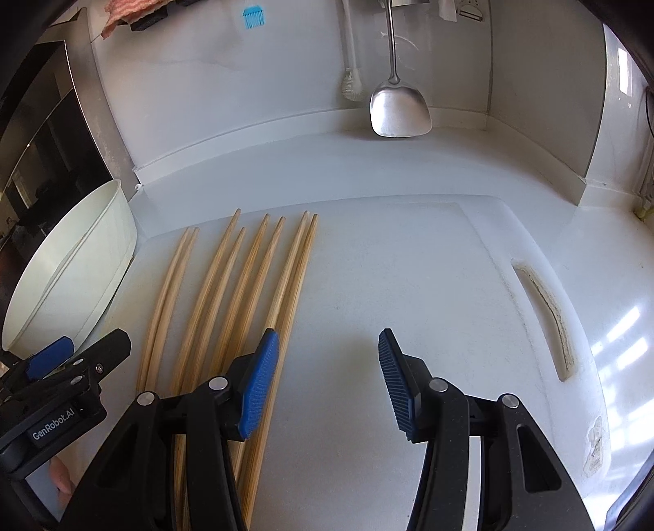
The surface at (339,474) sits 8.8 cm from the camera.
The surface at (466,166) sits 26.4 cm from the camera.
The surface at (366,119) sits 36.9 cm from the camera.
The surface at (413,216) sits 19.3 cm from the camera.
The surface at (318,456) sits 9.5 cm from the camera.
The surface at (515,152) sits 30.2 cm from the camera.
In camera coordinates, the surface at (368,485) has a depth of 8.4 cm.
